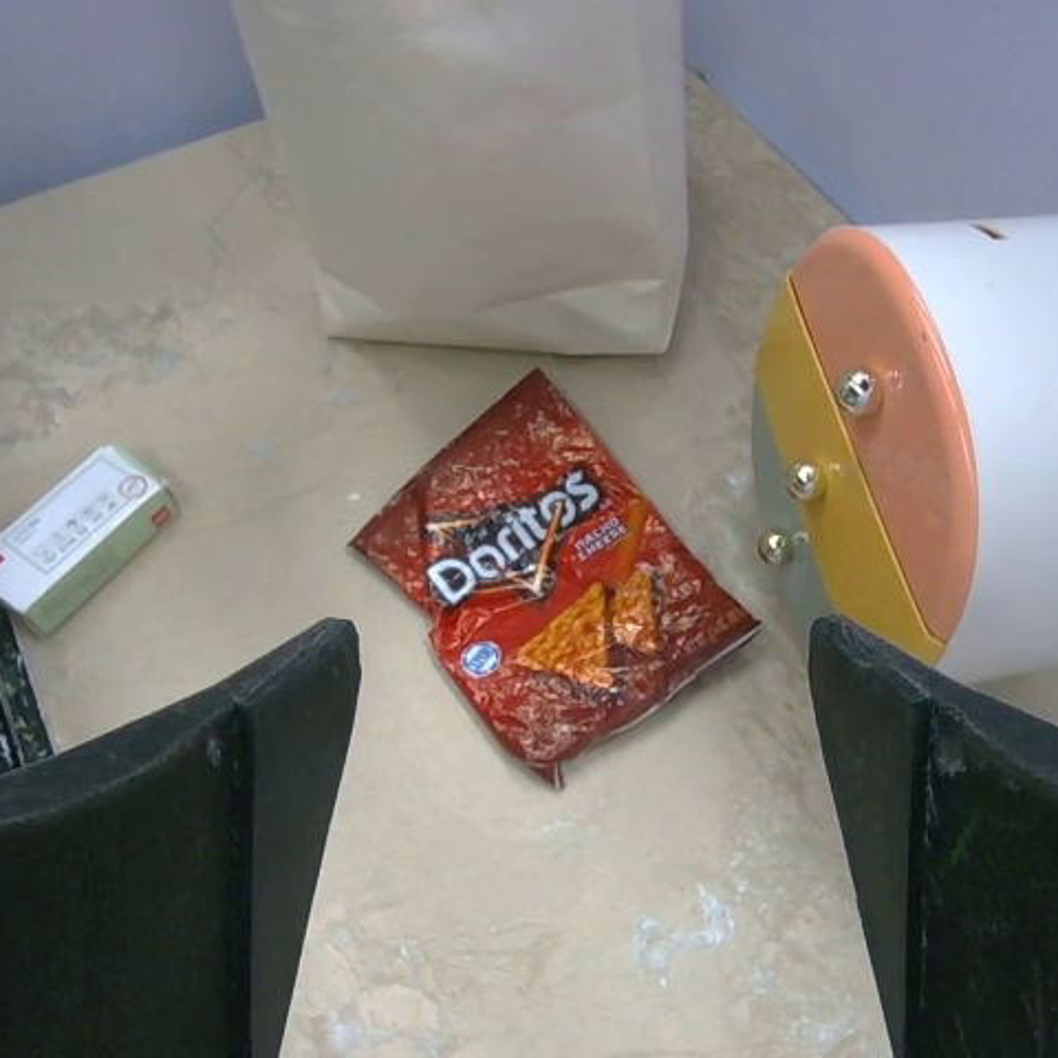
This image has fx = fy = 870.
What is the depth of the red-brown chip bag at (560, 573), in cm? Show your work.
Actual size ≈ 16.8 cm
Edges: (448, 669), (647, 499)
Apparent size = √((647 − 448)² + (669 − 499)²) = 262 px
Depth = focal length × actual size / apparent size = 870 × 16.8 / 262 = 55.8 cm
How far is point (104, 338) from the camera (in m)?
0.653
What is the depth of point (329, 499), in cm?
59.2
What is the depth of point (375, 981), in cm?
45.6
